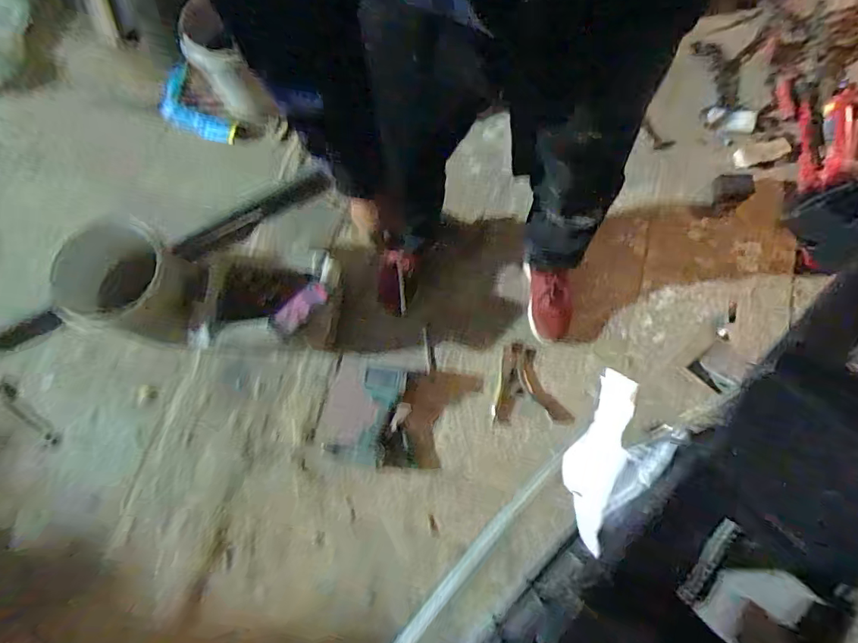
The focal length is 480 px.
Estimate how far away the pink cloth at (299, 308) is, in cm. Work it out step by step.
Opposite edges: (324, 285), (277, 331)
True size across the view ≈ 15.1 cm
Size in the image = √((324 - 277)² + (331 - 285)²) = 66 px
Distance = focal length · true size / size in the image = 480 · 15.1 / 66 = 109.8 cm
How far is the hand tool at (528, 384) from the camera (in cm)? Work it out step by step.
Opposite edges: (491, 417), (574, 417)
True size across the view ≈ 20.3 cm
Size in the image = 574 - 491 = 83 px
Distance = focal length · true size / size in the image = 480 · 20.3 / 83 = 117.4 cm
